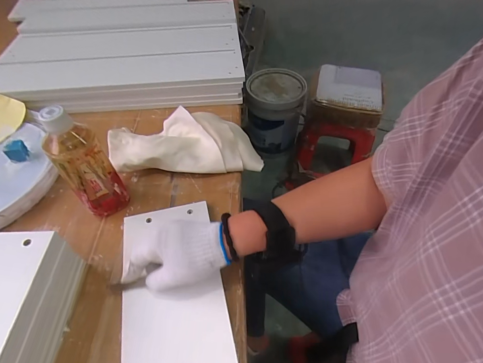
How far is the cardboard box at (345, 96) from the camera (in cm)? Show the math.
Opposite edges: (309, 94), (383, 103)
Physical size ~ 31.2 cm
Apparent size = sqrt((383 - 309)**2 + (103 - 94)**2) = 75 px
Focal length ~ 290 px
Distance from the camera = focal length * physical size / apparent size = 290 * 31.2 / 75 = 120.6 cm
